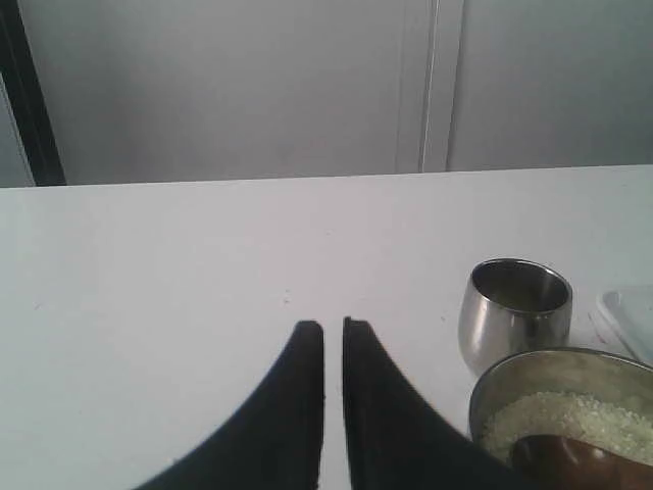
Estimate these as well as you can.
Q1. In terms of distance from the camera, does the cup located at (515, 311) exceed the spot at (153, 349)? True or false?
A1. false

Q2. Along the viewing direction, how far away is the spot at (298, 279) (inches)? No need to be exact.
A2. It's roughly 20 inches from the lens.

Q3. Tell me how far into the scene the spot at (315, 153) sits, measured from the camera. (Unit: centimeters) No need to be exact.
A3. That's 107 centimeters.

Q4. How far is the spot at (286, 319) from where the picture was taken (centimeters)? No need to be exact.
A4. Estimated at 46 centimeters.

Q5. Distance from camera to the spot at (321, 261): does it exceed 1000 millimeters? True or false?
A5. false

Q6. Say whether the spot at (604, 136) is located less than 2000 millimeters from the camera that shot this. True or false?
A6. true

